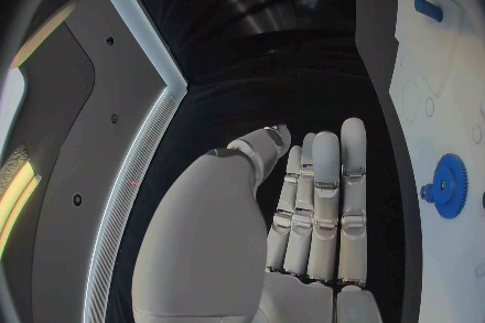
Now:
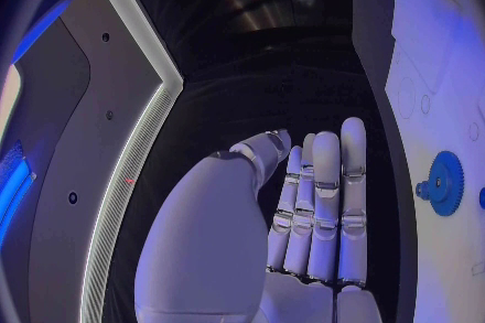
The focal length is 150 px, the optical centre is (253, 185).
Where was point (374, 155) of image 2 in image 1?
[378, 158]
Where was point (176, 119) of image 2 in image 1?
[181, 122]
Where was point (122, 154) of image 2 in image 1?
[127, 157]
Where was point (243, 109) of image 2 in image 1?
[247, 112]
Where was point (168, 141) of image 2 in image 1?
[172, 144]
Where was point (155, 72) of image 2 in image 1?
[160, 76]
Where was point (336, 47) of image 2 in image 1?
[339, 50]
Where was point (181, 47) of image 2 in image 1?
[185, 51]
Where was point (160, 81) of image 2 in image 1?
[164, 84]
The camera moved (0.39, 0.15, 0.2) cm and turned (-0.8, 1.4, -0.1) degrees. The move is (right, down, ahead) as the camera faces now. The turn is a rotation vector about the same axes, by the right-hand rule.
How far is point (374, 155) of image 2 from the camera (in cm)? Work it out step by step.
Match in image 1: (378, 158)
Lens distortion: too large to triangulate
Depth ≈ 51.8 cm
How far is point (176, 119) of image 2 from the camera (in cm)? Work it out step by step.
Match in image 1: (181, 122)
Lens distortion: too large to triangulate
Depth ≈ 116.6 cm
